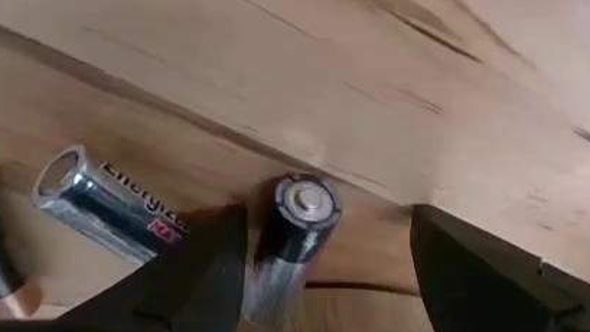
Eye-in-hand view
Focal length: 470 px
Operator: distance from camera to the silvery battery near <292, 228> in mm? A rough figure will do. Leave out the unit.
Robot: 97
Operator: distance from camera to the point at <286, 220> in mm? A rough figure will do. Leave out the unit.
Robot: 97
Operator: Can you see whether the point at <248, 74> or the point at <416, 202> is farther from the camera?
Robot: point at <416, 202>
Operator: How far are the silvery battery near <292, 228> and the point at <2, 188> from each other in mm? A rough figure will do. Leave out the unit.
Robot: 66
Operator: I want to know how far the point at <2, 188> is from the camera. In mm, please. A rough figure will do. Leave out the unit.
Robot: 104
